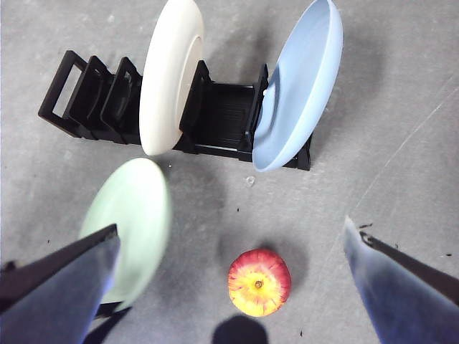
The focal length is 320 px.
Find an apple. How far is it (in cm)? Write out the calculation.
Location: (259, 275)
Edge pixels: (259, 249), (259, 316)
Apparent size = 316 − 249 = 67 px
True size ≈ 6.8 cm
Distance = focal length × true size / apparent size = 320 × 6.8 / 67 = 32.5 cm
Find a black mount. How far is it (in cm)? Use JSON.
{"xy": [219, 121], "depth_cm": 48.3}
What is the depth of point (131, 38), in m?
0.602
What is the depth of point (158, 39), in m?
0.313
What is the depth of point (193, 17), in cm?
35.7
